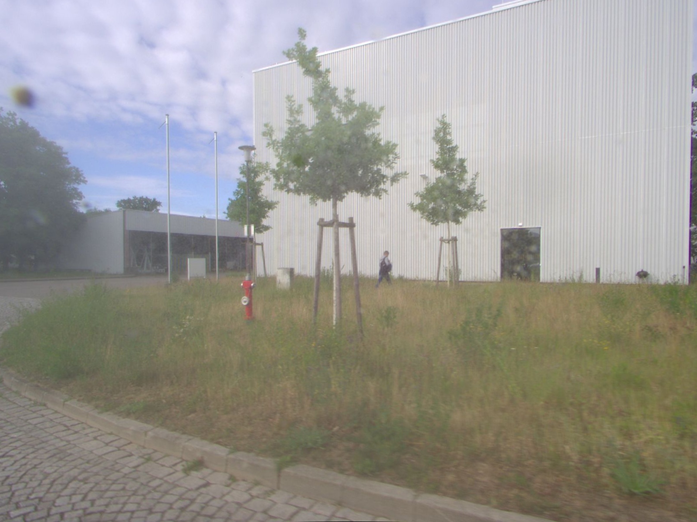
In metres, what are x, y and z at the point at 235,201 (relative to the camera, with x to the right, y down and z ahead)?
(-5.00, -2.53, 18.94)

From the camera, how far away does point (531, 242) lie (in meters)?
26.1

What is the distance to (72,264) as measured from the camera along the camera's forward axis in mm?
41364

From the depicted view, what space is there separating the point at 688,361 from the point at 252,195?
16712 mm

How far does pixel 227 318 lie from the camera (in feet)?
33.8

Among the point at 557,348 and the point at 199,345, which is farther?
the point at 199,345

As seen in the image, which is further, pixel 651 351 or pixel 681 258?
pixel 681 258

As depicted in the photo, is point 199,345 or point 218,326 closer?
point 199,345

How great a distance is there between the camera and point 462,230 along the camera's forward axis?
24386 mm

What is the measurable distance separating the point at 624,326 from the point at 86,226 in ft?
145

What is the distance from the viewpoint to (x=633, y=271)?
20680 millimetres

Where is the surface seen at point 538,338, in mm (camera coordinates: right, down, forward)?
(3242, 1272, 7276)

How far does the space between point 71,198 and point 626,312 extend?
48.2 meters

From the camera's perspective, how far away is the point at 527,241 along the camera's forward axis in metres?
23.0

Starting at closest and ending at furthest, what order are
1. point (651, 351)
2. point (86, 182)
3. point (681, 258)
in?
point (651, 351), point (681, 258), point (86, 182)

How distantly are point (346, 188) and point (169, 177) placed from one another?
52.3 feet

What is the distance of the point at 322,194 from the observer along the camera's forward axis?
294 inches

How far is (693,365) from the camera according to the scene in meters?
5.43

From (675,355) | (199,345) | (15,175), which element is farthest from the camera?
(15,175)

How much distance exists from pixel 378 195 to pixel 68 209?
40.9 meters

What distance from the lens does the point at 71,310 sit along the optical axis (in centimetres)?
708

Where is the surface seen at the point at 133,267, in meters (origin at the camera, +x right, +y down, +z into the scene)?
(-18.61, 0.52, 37.10)

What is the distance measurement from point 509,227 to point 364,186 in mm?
17551
